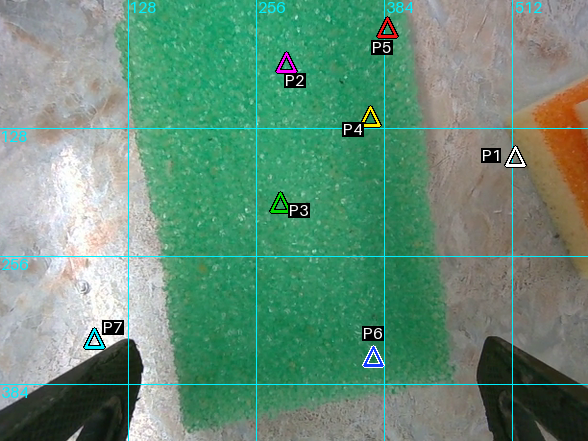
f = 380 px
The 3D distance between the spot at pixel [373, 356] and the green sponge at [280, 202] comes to 6 cm.
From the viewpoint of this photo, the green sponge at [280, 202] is 12 cm away.
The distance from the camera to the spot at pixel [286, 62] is 12 cm.
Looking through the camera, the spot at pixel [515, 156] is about 14 cm away.
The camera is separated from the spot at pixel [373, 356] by 13 cm.
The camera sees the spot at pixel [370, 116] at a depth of 13 cm.
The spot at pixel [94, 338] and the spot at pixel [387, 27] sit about 15 cm from each other.
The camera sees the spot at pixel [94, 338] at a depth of 12 cm.
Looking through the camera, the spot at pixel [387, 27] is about 13 cm away.
